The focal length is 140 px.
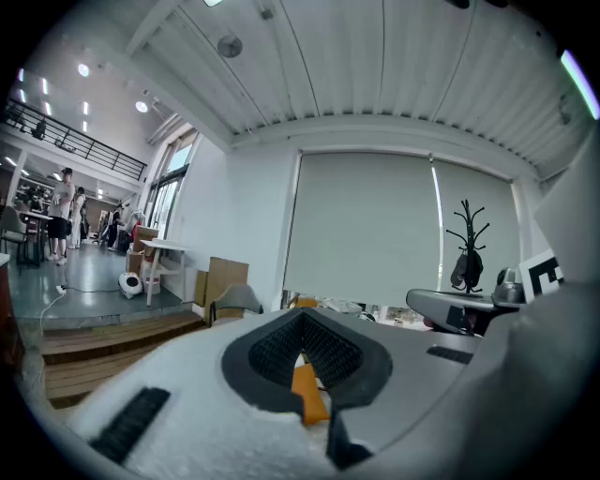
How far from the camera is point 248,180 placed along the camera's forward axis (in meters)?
1.753

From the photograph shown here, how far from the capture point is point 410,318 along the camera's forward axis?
1514 mm

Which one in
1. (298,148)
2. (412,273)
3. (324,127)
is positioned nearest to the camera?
(412,273)

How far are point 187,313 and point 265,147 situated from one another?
8.324ft

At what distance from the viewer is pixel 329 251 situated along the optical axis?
5.032ft

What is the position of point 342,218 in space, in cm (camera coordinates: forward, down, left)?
(154.2, -22.7, -48.1)

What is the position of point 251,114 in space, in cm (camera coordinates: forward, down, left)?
(150.8, -170.6, 66.0)

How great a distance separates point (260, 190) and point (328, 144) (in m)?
1.052

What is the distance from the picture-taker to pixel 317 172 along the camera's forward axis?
1713mm

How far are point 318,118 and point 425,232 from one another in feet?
6.183

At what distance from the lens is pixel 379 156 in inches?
59.29

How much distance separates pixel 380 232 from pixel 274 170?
1.453 m

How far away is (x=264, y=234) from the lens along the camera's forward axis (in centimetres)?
155.0

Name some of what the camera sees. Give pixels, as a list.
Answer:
- orange cushion (309,397)

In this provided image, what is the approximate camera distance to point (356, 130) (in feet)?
4.619

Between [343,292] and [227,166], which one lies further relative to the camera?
[227,166]

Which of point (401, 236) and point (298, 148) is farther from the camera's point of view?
point (298, 148)

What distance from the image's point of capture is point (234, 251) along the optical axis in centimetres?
164.6
